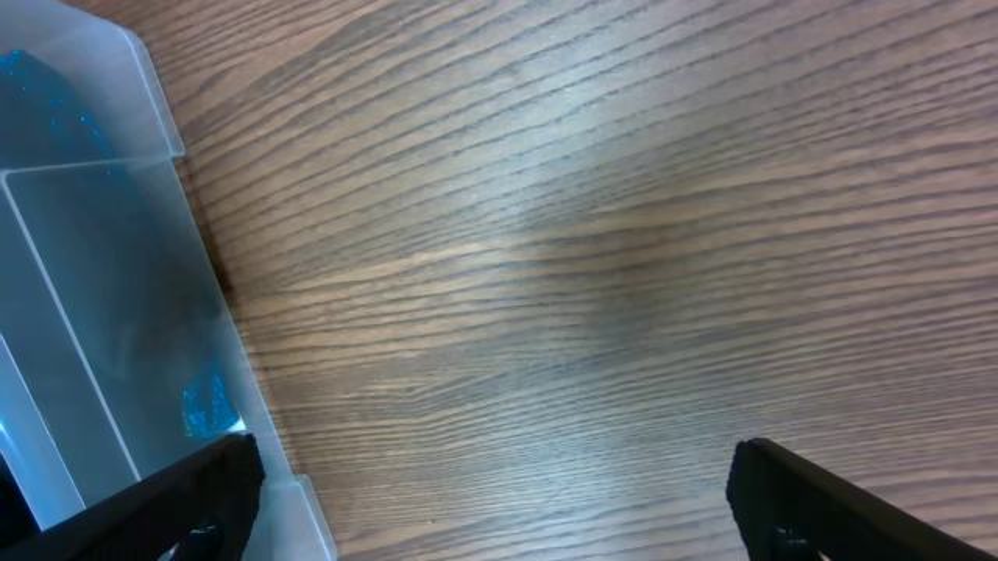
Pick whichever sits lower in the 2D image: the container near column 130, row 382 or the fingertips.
the fingertips
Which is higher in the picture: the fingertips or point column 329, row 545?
the fingertips
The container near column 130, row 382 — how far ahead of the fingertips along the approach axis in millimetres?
119
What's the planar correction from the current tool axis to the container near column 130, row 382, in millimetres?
171 to the left, then 70 down
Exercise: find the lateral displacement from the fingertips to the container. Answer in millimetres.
171 to the left
